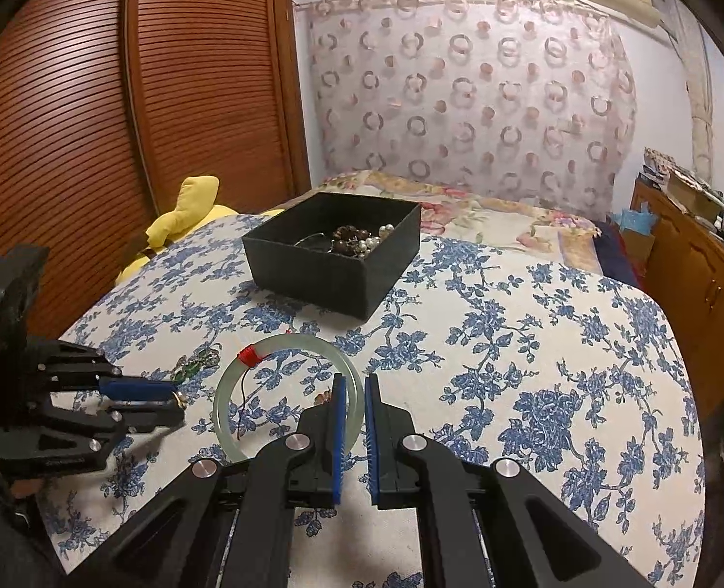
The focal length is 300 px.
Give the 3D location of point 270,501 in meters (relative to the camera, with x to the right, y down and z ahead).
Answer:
(-0.021, 0.047, 0.054)

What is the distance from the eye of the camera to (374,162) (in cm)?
212.6

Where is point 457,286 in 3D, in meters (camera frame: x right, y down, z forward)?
(0.089, -0.007, 0.270)

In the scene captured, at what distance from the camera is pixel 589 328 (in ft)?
0.692

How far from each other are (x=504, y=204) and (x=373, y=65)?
1.402 metres

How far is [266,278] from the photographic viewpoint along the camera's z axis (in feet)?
0.905

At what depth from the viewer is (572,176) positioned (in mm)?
1530

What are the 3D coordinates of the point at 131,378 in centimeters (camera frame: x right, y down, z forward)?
(-16.2, 5.7, 15.8)

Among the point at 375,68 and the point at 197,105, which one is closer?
the point at 197,105

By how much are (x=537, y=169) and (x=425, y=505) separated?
7.109 ft

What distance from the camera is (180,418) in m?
0.161

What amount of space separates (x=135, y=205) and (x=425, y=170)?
184.5cm

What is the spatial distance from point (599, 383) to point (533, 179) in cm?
201.3

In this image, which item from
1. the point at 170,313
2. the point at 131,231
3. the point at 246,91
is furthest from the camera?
the point at 246,91

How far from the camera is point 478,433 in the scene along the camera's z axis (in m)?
0.155

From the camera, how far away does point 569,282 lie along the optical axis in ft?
0.863

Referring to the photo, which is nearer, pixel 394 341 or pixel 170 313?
pixel 394 341

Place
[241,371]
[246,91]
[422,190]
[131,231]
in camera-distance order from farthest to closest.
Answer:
[422,190] → [246,91] → [131,231] → [241,371]

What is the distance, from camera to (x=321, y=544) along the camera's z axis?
109 mm

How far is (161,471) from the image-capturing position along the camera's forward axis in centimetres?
13.6

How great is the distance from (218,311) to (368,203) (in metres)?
0.193

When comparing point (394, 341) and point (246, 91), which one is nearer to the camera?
point (394, 341)

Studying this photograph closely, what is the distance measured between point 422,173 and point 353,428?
217.8 centimetres
